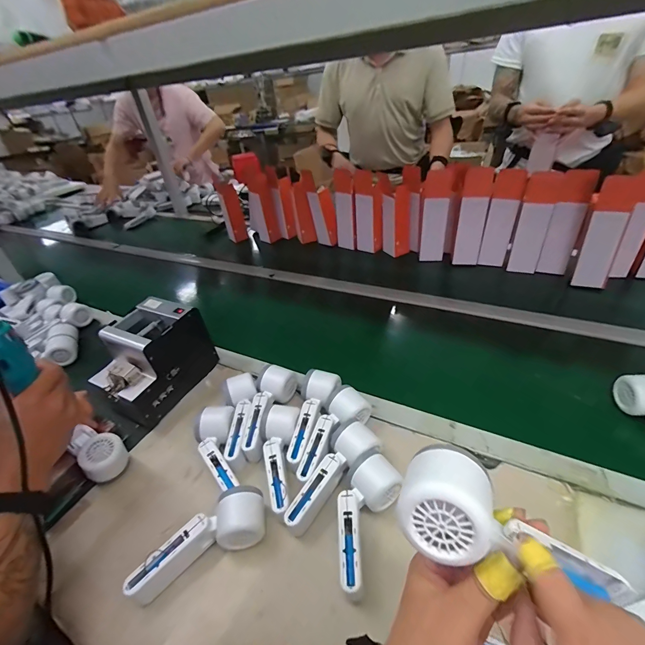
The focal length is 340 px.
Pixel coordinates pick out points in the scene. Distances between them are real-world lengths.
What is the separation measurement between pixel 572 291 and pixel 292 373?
0.698 metres

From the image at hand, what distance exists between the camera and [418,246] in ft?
3.184

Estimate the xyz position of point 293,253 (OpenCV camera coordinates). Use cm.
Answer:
(-10.6, -25.0, 122.2)

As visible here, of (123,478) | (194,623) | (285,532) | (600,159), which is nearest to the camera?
(194,623)

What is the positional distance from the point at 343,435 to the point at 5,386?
414 mm

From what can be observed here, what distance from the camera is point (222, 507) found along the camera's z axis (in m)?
0.420

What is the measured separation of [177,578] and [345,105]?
1.409 meters

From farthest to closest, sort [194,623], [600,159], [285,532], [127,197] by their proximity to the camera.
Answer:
[127,197], [600,159], [285,532], [194,623]

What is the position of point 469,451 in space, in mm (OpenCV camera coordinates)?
(211, 185, 487)

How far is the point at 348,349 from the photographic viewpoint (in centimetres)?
136.5

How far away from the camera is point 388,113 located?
118.1 cm

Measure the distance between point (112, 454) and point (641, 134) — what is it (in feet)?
5.876

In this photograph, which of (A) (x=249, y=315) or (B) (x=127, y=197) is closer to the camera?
(A) (x=249, y=315)

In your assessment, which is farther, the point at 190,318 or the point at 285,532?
the point at 190,318

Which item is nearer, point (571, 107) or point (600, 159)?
point (571, 107)

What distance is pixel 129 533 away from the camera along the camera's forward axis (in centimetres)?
44.3

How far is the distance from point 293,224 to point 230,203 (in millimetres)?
212

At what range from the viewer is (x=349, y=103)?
1.234m

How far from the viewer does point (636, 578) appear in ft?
1.147

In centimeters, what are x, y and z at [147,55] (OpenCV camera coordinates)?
(-22.3, -33.9, 43.2)

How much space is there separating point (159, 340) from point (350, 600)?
44.9 cm

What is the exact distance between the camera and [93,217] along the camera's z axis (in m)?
1.433

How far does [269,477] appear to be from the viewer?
1.502ft
